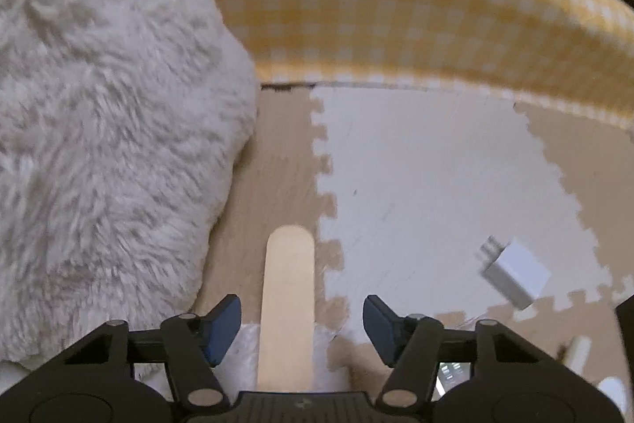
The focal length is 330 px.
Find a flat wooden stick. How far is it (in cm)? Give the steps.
Pixel: (288, 292)
Endpoints: (261, 307), (314, 308)
Size in pixels = √((314 − 261)² + (308 − 307)²) = 53 px
True size ≈ 3.4 cm
Depth = focal length × true size ÷ size in pixels = 330 × 3.4 ÷ 53 = 21.2 cm
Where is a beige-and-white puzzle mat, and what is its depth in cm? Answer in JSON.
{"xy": [414, 168], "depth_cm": 29.8}
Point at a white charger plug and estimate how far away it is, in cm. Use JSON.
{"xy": [517, 274], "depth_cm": 20.7}
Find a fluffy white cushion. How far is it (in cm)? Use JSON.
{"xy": [74, 124], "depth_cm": 11.7}
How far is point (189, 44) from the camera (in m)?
0.180
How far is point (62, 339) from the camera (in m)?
0.134
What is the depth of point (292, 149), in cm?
31.2
